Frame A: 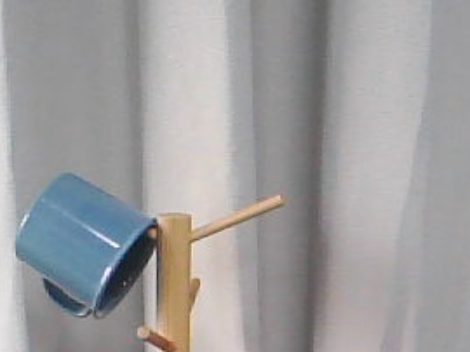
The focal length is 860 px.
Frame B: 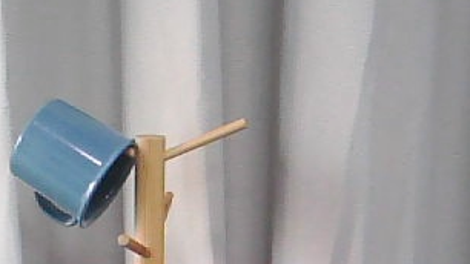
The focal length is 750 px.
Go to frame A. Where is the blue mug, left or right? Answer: left
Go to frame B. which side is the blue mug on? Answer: left
